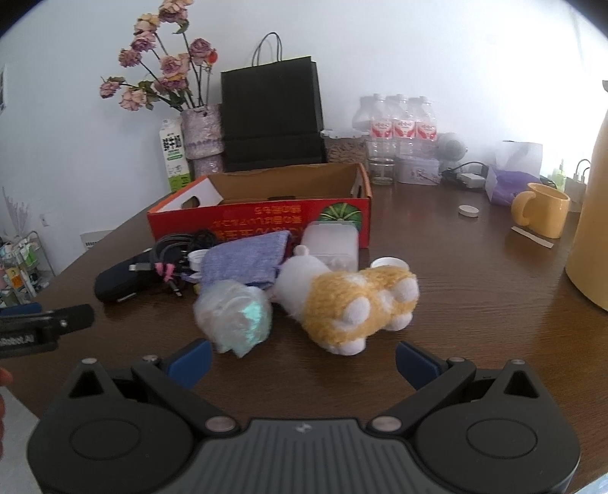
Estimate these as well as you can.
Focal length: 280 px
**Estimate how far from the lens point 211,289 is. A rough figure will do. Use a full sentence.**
The camera sees point 211,289 at a depth of 0.23 m.

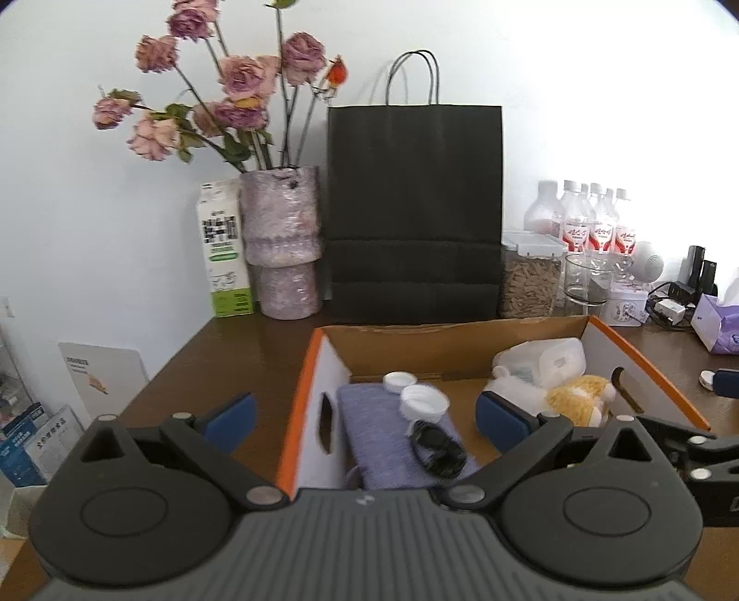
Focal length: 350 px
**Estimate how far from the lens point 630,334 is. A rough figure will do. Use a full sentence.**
The camera sees point 630,334 at a depth of 0.45 m.

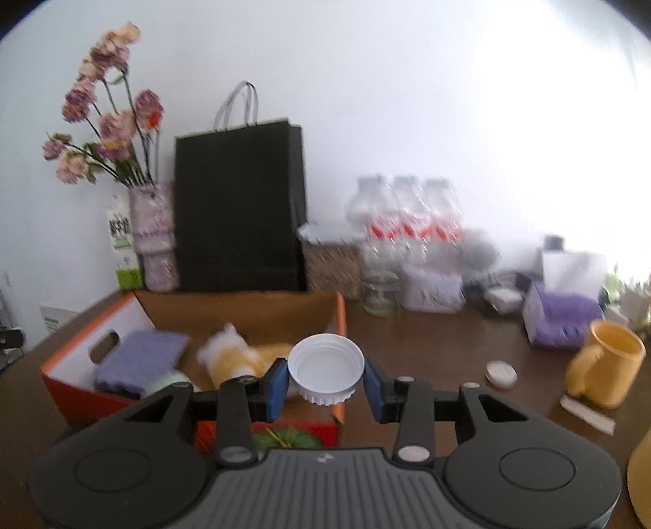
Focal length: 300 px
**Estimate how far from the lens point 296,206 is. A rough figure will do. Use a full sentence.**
The camera sees point 296,206 at a depth of 0.53 m.

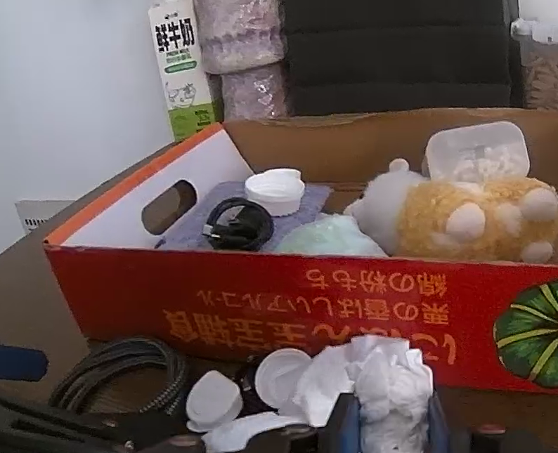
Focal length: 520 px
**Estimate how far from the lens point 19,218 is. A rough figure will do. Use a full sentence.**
The camera sees point 19,218 at a depth of 1.34 m.

